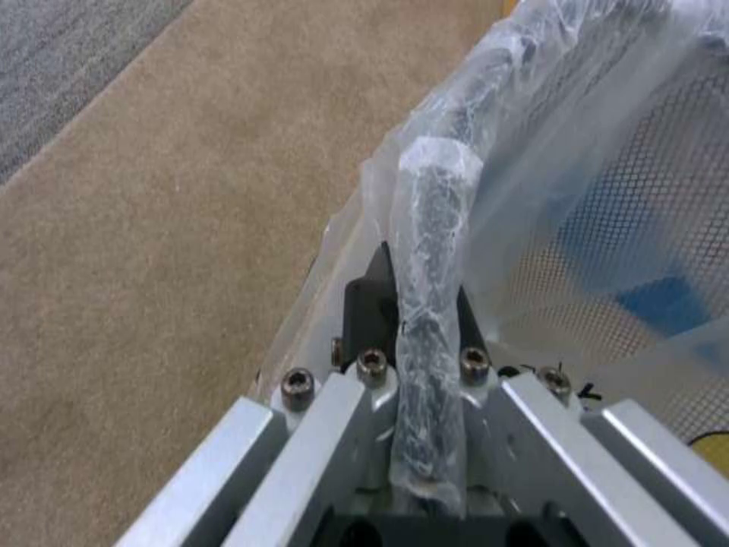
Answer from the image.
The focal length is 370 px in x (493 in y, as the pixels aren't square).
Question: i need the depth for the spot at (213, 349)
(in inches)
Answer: 15.9 inches

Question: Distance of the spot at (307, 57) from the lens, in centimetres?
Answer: 65.8 centimetres

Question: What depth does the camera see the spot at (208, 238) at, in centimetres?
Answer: 45.7 centimetres

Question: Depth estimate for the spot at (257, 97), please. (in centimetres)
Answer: 58.1 centimetres

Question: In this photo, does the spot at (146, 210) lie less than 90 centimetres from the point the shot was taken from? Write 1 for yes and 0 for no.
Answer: 1

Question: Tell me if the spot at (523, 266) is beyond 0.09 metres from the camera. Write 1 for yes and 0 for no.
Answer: 1

